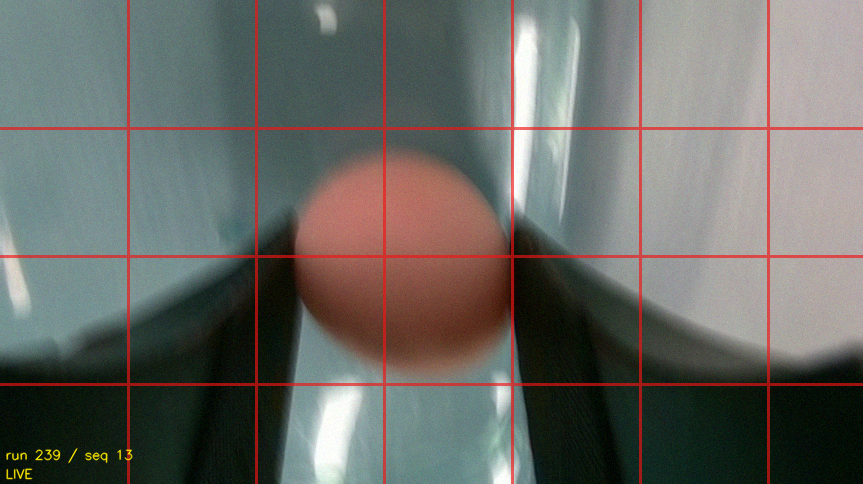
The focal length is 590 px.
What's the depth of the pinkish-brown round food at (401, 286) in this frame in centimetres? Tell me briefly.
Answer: Close to 12.5 centimetres.
